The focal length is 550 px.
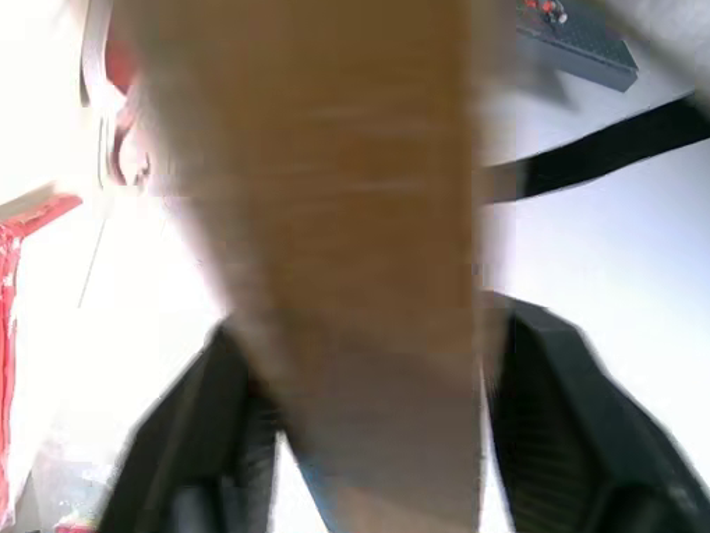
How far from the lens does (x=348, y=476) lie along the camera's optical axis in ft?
0.25

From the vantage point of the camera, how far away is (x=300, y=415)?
0.07 m

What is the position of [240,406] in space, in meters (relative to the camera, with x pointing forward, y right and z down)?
(0.062, -0.013, 0.016)

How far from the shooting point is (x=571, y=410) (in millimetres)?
63

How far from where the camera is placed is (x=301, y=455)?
75mm

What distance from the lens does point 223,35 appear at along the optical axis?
0.06 metres

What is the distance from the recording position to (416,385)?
63 mm

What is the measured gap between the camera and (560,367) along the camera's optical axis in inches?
2.63

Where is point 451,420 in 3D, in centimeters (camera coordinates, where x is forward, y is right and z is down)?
(6.7, 1.2, 1.9)

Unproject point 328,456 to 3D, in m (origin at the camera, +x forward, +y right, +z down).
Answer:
(0.073, -0.004, 0.026)

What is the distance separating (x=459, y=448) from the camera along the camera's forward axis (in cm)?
7.0

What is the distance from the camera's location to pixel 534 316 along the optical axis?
7.6 cm

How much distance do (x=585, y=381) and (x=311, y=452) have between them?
0.04 meters
